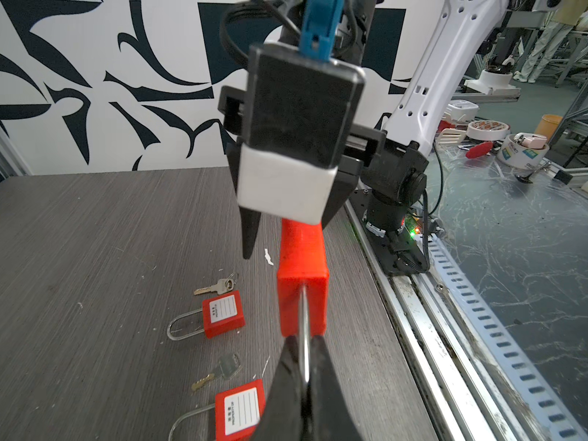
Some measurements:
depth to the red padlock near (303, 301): 9.3 cm
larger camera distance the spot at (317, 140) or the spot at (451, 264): the spot at (451, 264)
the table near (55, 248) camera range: 40.6 cm
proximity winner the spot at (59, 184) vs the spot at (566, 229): the spot at (566, 229)
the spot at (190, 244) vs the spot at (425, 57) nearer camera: the spot at (425, 57)
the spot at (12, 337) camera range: 30.5 cm
